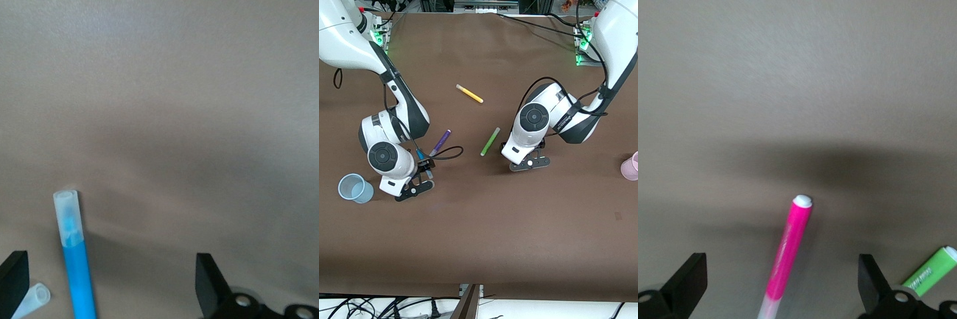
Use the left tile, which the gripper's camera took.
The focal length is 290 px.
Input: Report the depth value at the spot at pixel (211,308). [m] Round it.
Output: 0.12 meters
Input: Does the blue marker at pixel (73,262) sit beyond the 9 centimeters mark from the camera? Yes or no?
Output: yes
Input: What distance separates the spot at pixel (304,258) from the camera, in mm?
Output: 203 millimeters
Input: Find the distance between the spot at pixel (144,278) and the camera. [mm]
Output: 205 millimeters
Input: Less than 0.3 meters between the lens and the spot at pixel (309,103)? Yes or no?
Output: yes
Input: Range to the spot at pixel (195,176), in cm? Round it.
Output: 18 centimeters
